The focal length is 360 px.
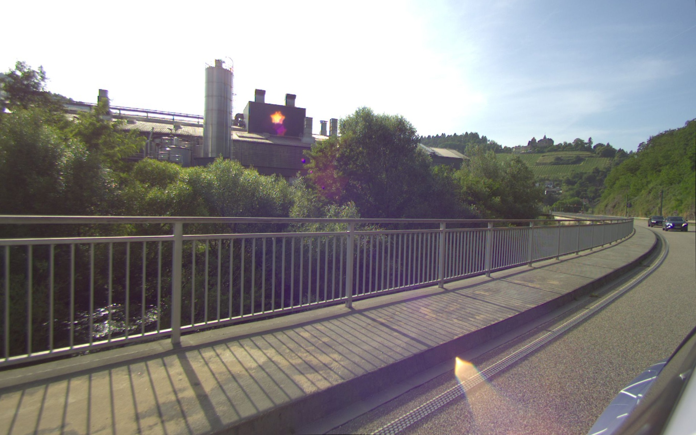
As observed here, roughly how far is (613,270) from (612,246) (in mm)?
7646

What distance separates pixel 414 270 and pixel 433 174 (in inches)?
440

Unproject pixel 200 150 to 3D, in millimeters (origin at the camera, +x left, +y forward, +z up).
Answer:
(23225, 58375, 9743)

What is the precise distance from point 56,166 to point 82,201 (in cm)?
255

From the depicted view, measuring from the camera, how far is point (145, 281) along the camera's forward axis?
21512 millimetres

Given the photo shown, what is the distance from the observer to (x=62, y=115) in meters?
24.3

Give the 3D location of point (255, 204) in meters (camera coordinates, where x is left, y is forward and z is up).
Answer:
(5.73, 23.33, 0.57)

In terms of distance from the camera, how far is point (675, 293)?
7163mm

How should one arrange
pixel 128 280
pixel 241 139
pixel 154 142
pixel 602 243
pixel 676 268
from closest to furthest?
1. pixel 676 268
2. pixel 602 243
3. pixel 128 280
4. pixel 154 142
5. pixel 241 139

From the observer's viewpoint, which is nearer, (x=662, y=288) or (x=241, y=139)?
(x=662, y=288)

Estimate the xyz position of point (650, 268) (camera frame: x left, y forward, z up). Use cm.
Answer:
(-917, 1077, -159)

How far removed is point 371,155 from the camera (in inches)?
1309

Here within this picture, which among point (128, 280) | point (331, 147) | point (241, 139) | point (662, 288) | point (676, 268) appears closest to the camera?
point (662, 288)

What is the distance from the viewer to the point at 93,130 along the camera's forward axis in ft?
62.7

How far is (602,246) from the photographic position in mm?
15324

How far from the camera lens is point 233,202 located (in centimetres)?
2323

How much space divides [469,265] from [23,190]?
766 inches

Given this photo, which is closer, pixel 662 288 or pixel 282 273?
pixel 662 288

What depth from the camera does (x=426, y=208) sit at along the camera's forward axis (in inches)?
1259

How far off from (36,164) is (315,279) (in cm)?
1631

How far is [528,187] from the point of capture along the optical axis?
69.4 metres

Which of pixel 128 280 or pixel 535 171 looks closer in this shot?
pixel 128 280

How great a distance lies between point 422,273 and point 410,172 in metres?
9.54
